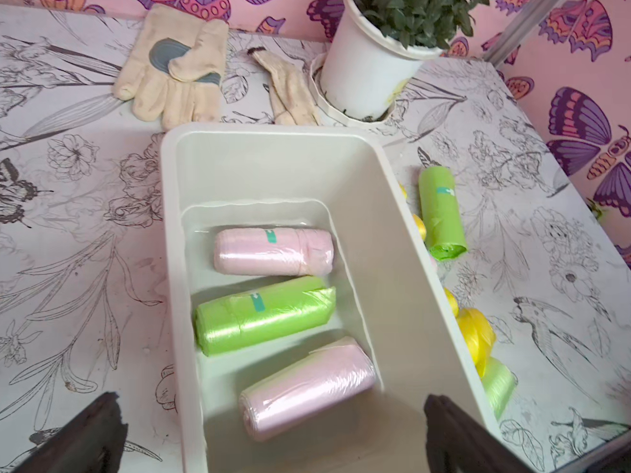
What is the fingertip distance to the green roll at x=241, y=320 (metres)?
approximately 0.219 meters

gripper pushed 0.06 meters where it points... still short of the pink roll at x=334, y=373?
yes

For the next grasp on the pink roll at x=334, y=373, shift left or shift right?
right

